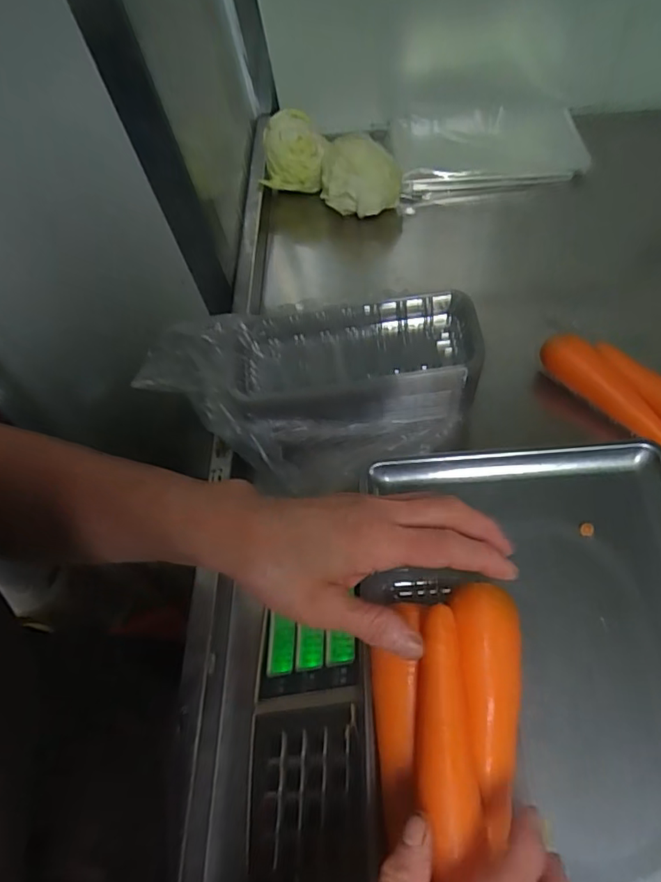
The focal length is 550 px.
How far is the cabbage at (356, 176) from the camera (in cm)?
78.7
